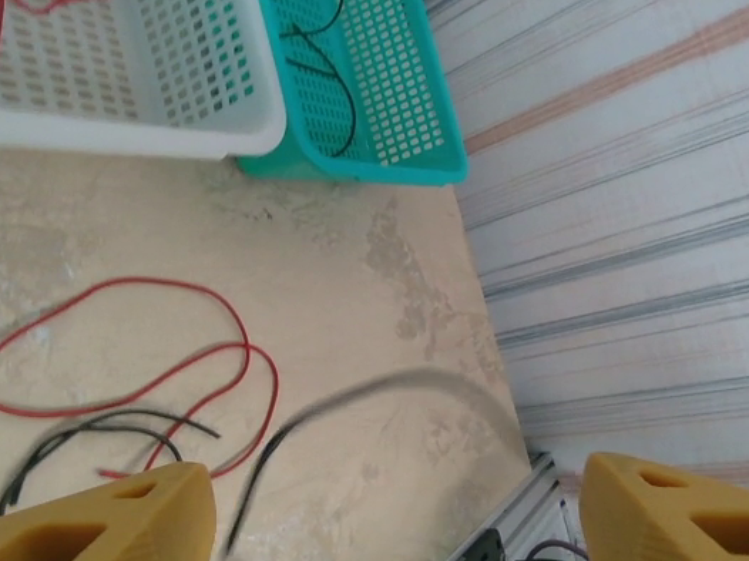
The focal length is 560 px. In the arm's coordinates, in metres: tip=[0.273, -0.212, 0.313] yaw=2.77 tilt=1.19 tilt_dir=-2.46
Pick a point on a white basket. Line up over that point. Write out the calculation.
White basket: at (160, 69)
Spot straight below the gripper: left of the picture
Offset right in the picture ≈ 0.043 m
Offset up in the picture ≈ 0.317 m
Picture right, in the arm's axes = (cos(yaw), sin(yaw)) = (cos(2.77), sin(2.77)) = (-0.932, 0.363)
Picture up, in the arm's axes = (-sin(yaw), cos(yaw)) = (-0.363, -0.932)
Move = offset right × picture right + offset up × picture up = 0.043 × (-0.932, 0.363) + 0.317 × (-0.363, -0.932) = (-0.155, -0.280) m
Target = tip + move = (0.273, -0.212) + (-0.155, -0.280) = (0.118, -0.492) m
Distance to move = √((-0.155)² + (-0.280)²) = 0.320 m
Lined up already (within 0.02 m)? 0.320 ≥ 0.02, so no
